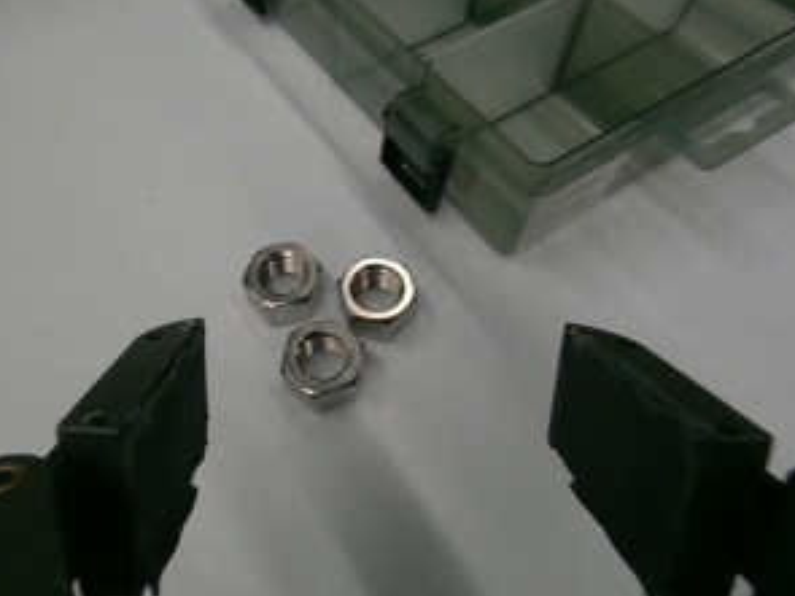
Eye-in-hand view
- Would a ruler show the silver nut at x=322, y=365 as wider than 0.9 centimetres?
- yes
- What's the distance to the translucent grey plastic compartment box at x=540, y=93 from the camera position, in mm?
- 208 millimetres
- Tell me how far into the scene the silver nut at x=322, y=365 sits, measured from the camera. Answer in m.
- 0.167 metres
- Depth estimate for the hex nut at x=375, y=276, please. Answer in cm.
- 17.3 centimetres
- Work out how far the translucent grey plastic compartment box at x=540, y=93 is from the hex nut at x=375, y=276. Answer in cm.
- 9.8 centimetres
